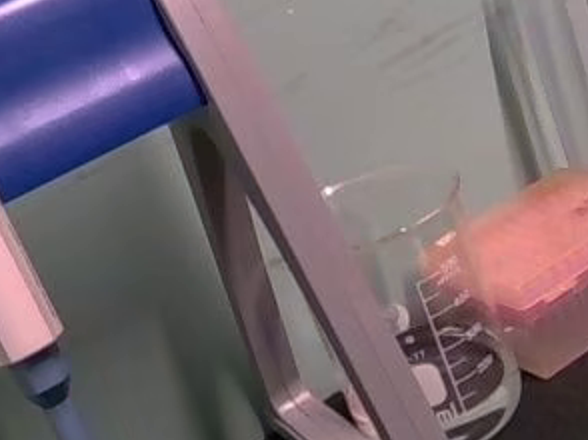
**I need to know: is the spot at pixel x=71, y=115 nearer the camera than the pink tip box seen at x=577, y=257 is? True or false?**
True

**Estimate depth: the spot at pixel x=369, y=271.**
409 mm

**Tell me how far into the scene the spot at pixel x=187, y=373 sits, measured from the camera.**
491 mm

**For this image, determine the depth of the spot at pixel x=225, y=131.**
299 mm

